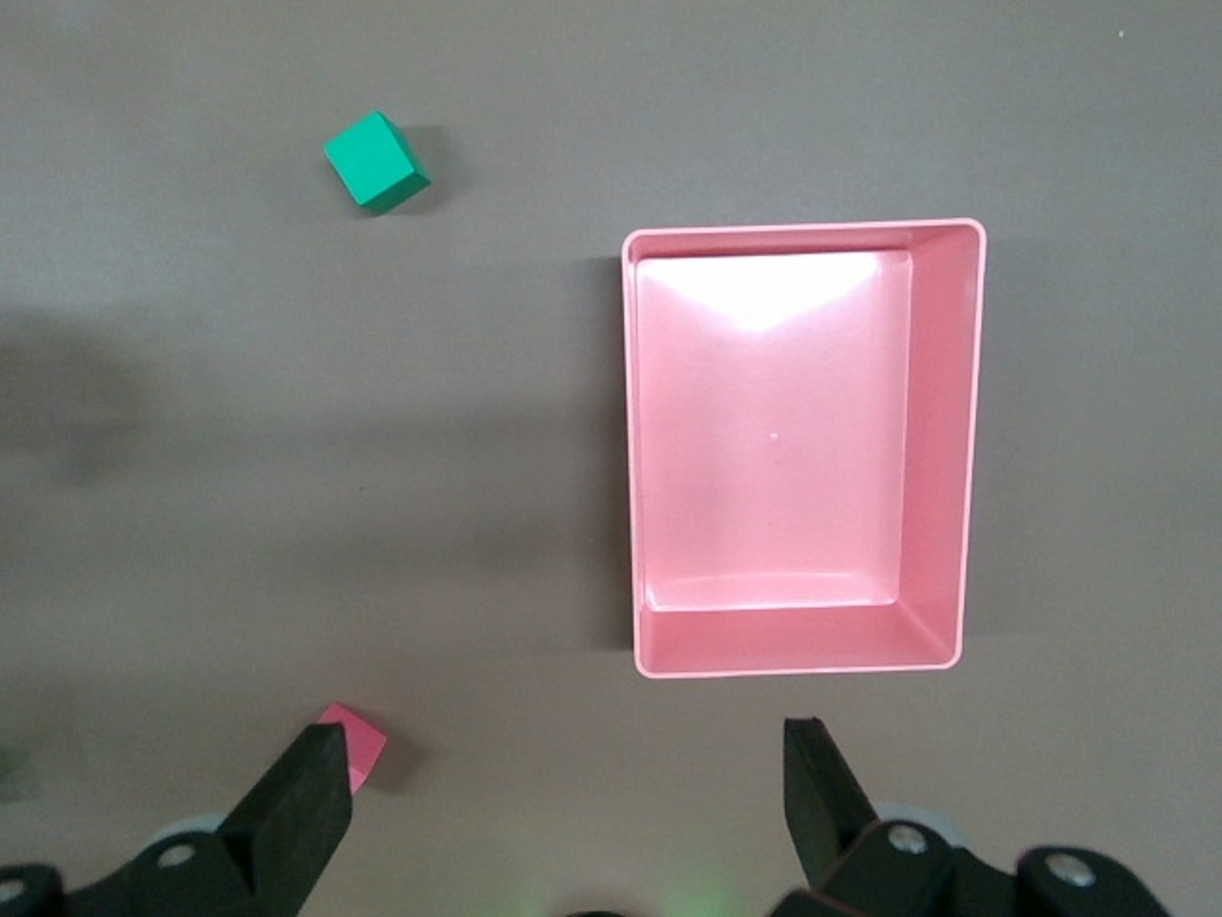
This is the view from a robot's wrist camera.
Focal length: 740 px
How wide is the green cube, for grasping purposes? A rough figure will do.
Around 54 mm, I'd say.
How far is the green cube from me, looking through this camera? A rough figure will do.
About 525 mm from the camera.
